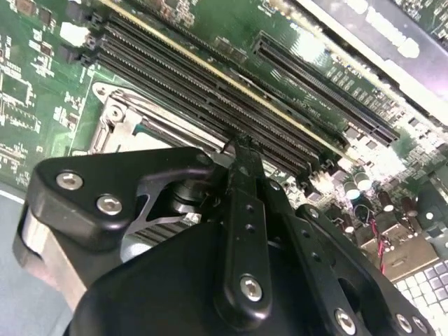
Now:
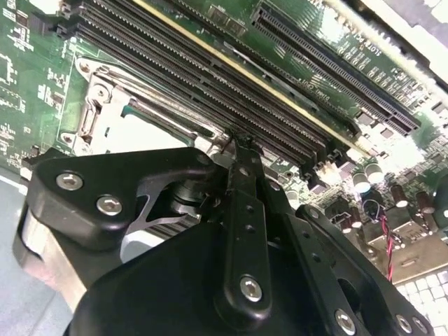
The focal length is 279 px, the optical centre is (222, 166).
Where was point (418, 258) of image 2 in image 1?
[407, 258]
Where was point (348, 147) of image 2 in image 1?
[339, 156]
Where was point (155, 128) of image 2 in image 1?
[164, 144]
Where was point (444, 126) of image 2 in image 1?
[419, 137]
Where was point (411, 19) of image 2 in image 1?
[384, 55]
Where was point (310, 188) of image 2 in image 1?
[306, 196]
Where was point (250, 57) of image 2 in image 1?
[252, 80]
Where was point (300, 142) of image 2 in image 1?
[296, 154]
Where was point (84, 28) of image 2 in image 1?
[104, 56]
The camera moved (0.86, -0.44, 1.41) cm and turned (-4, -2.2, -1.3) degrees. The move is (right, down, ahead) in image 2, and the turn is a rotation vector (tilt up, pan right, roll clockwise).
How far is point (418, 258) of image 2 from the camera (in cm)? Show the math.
Same point in image 1: (407, 258)
Lens distortion: small
Without the rotation = (407, 258) rotated by (4, 2.2, 1.3) degrees = (417, 243)
Parallax in y = 243 - 258 = -15 px
Pixels from centre = 243 - 166 = 77 px
Depth = (focal length × move down - pixels from centre × move ahead) / parallax = (279 × (-0.44) - 77 × 1.41) / (-15) = (-122.76 - 108.57) / (-15) = -231.33 / (-15) = 15.4 cm
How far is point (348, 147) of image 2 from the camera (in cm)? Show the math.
Same point in image 1: (339, 156)
Lens distortion: small
Without the rotation = (339, 156) rotated by (4, 2.2, 1.3) degrees = (353, 139)
Parallax in y = 139 - 147 = -8 px, too small to triangulate
Depth by eye ≈ 13.2 cm
